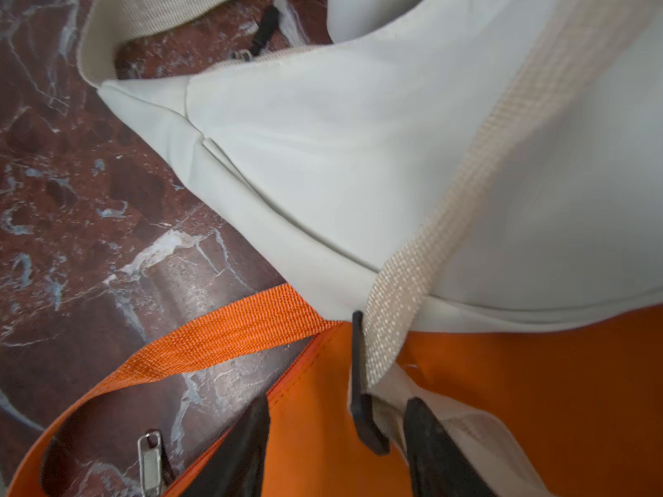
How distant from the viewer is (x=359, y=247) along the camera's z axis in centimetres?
11.9

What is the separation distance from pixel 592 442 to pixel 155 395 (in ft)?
0.664

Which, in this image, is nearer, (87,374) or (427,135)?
(427,135)

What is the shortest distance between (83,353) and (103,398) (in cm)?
2.3

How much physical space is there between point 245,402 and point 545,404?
0.139 metres

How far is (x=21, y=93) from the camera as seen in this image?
0.501ft

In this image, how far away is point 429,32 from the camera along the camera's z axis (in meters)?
0.108

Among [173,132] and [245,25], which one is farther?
[245,25]

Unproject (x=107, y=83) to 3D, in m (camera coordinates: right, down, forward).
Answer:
(-0.111, -0.076, 0.140)

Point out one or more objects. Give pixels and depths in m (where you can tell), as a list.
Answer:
- cream strap [483,151]
- orange bag [548,388]: 0.121 m

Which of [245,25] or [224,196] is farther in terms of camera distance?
[245,25]

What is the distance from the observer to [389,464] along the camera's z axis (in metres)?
0.121

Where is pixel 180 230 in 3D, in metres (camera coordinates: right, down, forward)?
(-0.079, -0.009, 0.147)

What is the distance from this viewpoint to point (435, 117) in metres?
0.109

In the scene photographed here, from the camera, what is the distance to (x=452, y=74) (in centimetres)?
10.6

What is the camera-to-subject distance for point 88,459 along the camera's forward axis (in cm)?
14.0

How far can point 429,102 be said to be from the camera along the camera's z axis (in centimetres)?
10.9

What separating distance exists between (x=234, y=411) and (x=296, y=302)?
0.064 m
